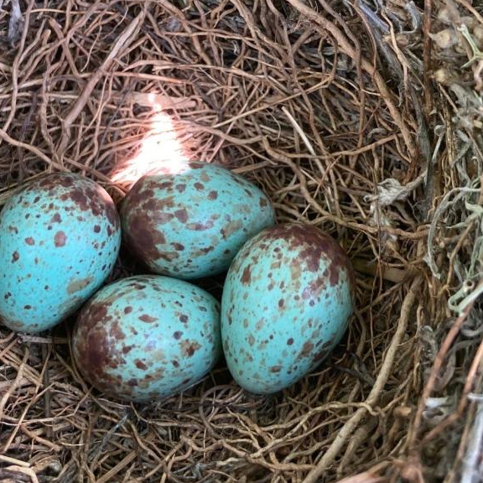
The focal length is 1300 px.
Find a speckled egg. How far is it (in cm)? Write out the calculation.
Pixel: (284, 306)
Opposite edges: (254, 392), (312, 226)
Size in pixels = √((312 - 254)² + (392 - 226)²) = 176 px
Physical size ≈ 2.4 cm
Distance = focal length × physical size / size in pixels = 1300 × 2.4 / 176 = 17.7 cm
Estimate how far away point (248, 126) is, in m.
0.20
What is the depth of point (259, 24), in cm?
19.9
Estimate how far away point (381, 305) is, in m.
0.18
